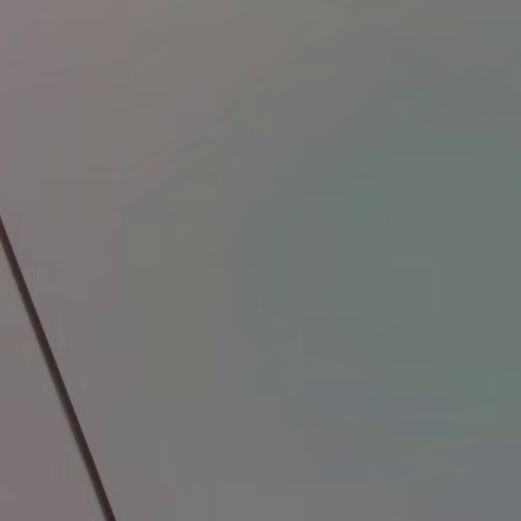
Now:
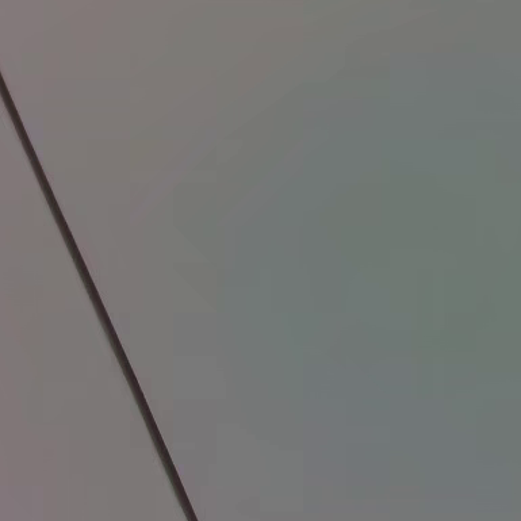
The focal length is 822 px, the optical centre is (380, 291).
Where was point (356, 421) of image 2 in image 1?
[307, 507]
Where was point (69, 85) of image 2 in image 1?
[47, 180]
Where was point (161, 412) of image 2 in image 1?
[116, 494]
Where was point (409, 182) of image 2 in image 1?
[365, 279]
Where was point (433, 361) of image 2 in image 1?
[383, 450]
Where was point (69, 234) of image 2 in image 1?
[37, 319]
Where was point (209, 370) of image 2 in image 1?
[165, 453]
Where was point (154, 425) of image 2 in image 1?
[108, 507]
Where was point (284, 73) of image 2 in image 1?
[252, 175]
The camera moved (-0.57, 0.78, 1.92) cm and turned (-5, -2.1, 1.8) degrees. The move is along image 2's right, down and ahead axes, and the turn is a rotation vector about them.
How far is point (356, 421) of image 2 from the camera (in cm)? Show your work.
Match in image 1: (307, 507)
Lens distortion: small
With the camera's turn undone = (307, 507) rotated by (5, 2.1, -1.8) degrees = (344, 433)
Shift in x = 344 - 356 = -12 px
Pixels from centre = 344 - 380 = -36 px
Depth = (focal length × move right - pixels from centre × move ahead) / shift = (822 × (-0.57) - (-36) × 1.92) / (-12) = (-468.54 - (-69.12)) / (-12) = -399.42 / (-12) = 33.3 cm
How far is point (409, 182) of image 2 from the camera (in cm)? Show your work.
Match in image 1: (365, 279)
Lens distortion: small
With the camera's turn undone = (365, 279) rotated by (5, 2.1, -1.8) degrees = (394, 207)
Shift in y = 207 - 182 = 25 px
Pixels from centre = 207 - 291 = -84 px
Depth = (focal length × move down - pixels from centre × move ahead) / shift = (822 × 0.78 - (-84) × 1.92) / 25 = (641.16 - (-161.28)) / 25 = 802.44 / 25 = 32.1 cm
